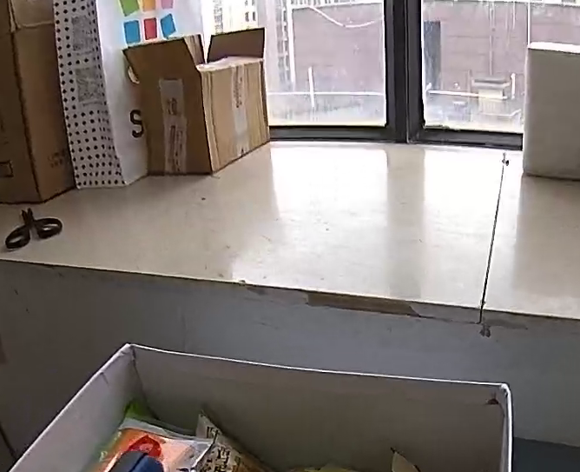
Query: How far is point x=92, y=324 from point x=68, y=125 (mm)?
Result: 398
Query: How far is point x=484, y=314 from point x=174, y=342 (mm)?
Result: 302
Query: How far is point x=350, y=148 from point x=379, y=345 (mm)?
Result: 518
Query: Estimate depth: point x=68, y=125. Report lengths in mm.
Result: 811
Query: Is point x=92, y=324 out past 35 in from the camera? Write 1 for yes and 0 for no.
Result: 0
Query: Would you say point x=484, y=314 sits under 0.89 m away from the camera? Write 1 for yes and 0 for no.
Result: 1
